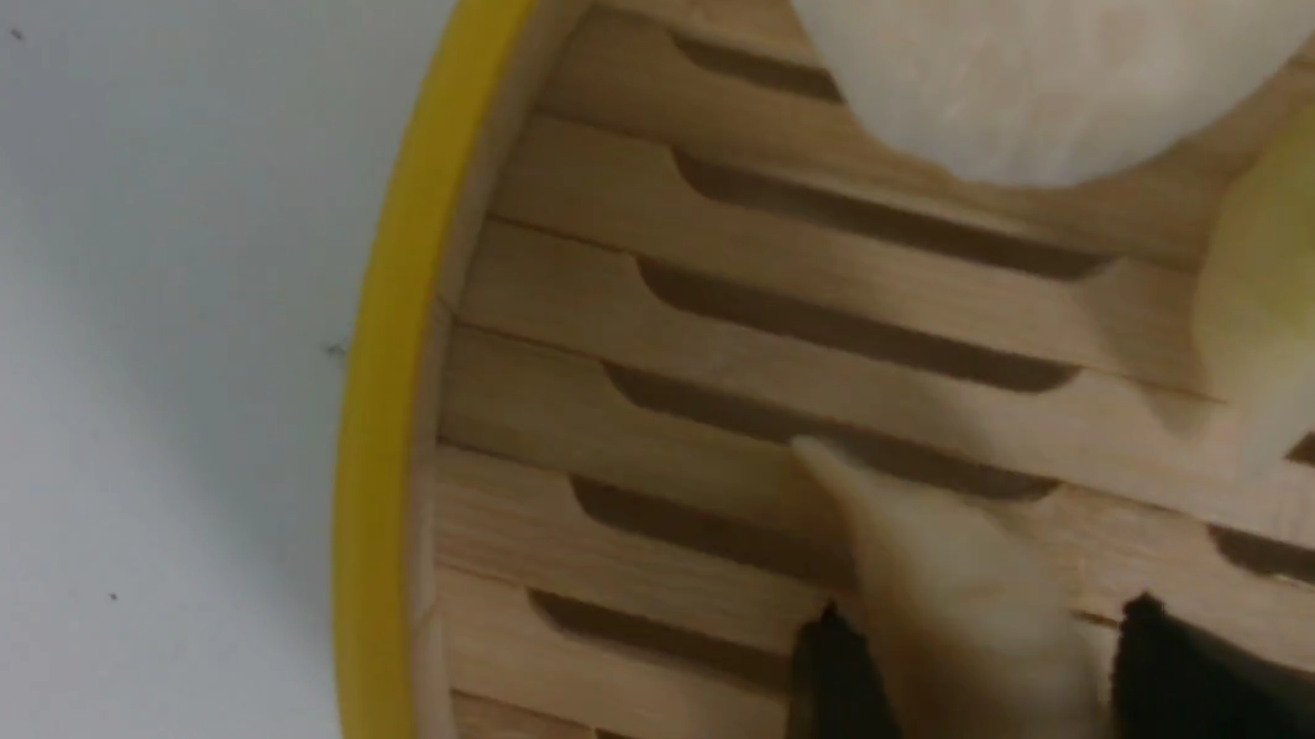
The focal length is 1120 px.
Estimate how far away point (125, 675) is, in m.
0.162
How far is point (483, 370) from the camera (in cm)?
13.1
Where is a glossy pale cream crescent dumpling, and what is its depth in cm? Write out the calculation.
Position in the image: (1032, 76)
Edges: (836, 77), (1267, 77)
Span in the image = 1267 − 836 = 431 px
True span ≈ 4.6 cm
Distance = focal length × true span ÷ span in the image = 1120 × 4.6 ÷ 431 = 12.0 cm
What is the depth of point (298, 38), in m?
0.163
